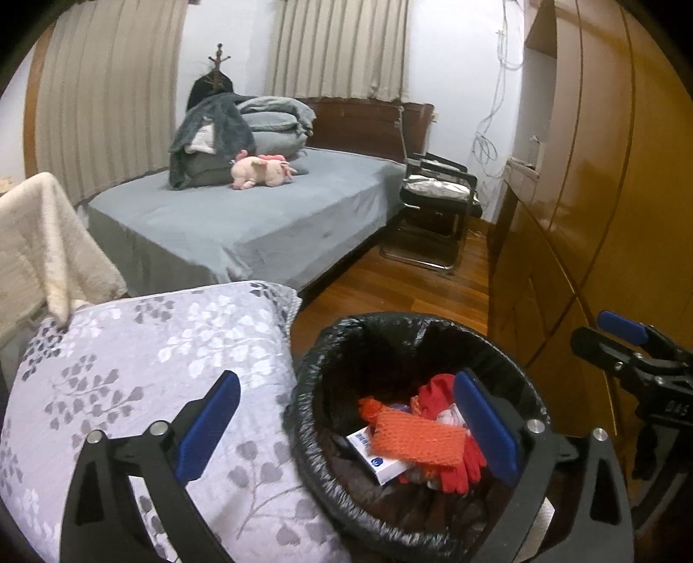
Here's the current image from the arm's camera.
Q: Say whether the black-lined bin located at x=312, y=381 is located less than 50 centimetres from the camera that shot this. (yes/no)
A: Yes.
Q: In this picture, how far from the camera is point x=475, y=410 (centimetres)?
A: Maybe 9.0 centimetres.
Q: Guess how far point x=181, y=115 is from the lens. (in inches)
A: Close to 72.3 inches.
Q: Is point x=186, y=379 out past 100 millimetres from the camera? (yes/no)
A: Yes.
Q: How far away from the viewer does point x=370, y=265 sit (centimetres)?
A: 152.7 centimetres.
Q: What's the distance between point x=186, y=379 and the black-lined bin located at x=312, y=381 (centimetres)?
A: Around 17.2 centimetres, point to point.
